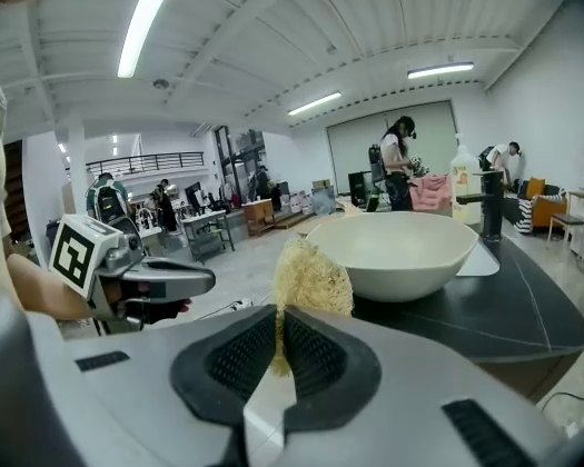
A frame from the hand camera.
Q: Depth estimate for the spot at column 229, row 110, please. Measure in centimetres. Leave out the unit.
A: 302.6
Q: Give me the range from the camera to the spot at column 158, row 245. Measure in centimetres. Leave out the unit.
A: 202.7
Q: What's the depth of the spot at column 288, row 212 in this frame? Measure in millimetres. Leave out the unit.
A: 4788
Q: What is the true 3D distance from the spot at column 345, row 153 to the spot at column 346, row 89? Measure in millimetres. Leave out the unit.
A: 1843
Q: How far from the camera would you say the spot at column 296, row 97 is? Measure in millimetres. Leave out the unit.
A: 3087
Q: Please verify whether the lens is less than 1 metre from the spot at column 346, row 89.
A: no
